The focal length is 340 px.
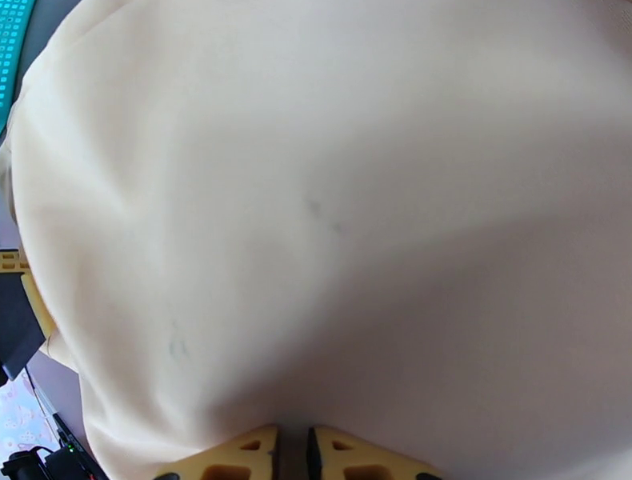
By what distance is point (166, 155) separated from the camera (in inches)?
3.64

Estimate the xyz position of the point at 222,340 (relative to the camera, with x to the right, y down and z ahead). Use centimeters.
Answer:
(-2.7, 2.9, 9.1)

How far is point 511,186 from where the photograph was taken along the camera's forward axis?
0.192 ft

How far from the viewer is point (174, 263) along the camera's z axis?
96mm

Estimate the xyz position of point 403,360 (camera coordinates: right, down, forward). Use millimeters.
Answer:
(20, 28, 73)

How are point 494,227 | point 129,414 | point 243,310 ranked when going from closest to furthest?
1. point 494,227
2. point 243,310
3. point 129,414

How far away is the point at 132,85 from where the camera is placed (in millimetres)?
96

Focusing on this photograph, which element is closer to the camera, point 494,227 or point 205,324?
point 494,227

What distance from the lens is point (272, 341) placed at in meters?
0.085

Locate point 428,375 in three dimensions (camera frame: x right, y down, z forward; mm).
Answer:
(26, 31, 71)

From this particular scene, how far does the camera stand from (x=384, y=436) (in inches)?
2.97

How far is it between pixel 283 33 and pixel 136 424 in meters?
0.157

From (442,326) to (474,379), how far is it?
1.6cm

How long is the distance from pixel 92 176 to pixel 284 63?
0.094 metres

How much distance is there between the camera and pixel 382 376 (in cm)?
7.5

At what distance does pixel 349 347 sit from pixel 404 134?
0.050 meters

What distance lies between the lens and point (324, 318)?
7.9 centimetres

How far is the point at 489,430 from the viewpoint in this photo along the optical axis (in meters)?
0.065

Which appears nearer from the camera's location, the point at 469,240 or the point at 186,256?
the point at 469,240

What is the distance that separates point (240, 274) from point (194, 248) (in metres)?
0.017

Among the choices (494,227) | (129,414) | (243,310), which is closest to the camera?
(494,227)

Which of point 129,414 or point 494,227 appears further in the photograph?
point 129,414
